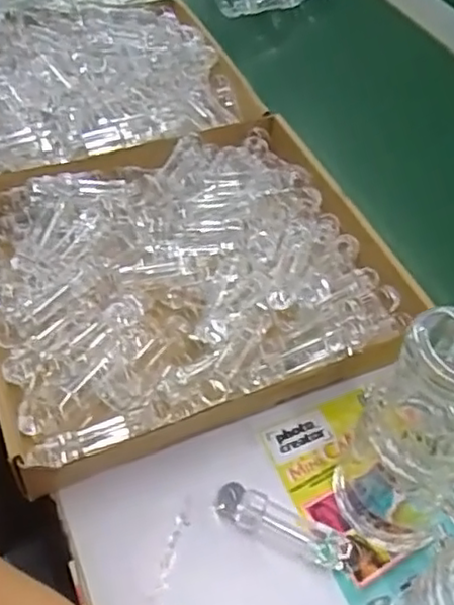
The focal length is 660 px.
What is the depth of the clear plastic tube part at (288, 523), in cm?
42.7
